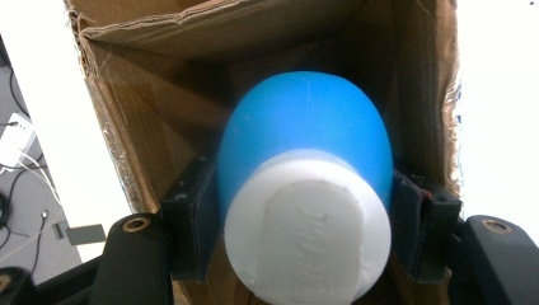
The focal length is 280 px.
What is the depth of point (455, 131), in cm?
7.4
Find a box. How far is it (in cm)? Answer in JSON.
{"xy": [397, 41], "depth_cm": 9.3}
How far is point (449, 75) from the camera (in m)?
0.071
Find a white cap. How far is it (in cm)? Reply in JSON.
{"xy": [308, 233], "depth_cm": 5.9}
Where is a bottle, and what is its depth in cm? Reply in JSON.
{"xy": [305, 270], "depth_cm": 6.1}
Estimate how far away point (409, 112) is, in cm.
9.3
